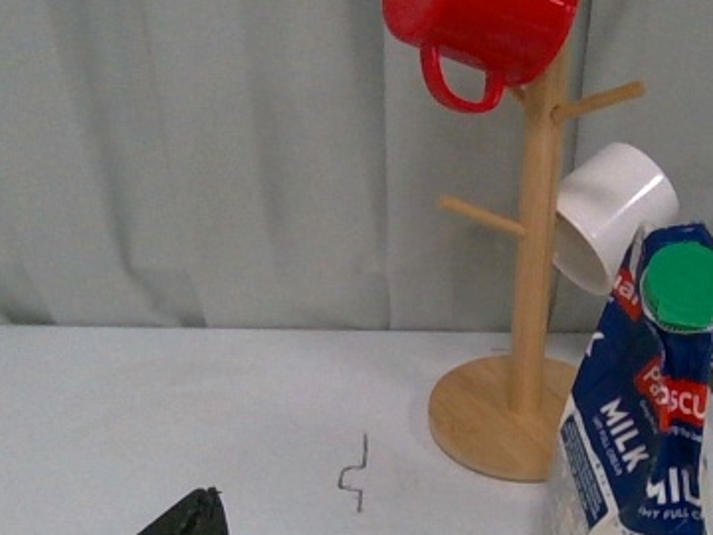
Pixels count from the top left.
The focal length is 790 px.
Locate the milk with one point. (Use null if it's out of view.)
(x=636, y=462)
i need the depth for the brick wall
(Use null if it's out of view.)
null
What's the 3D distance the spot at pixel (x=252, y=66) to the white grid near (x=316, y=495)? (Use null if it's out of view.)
null
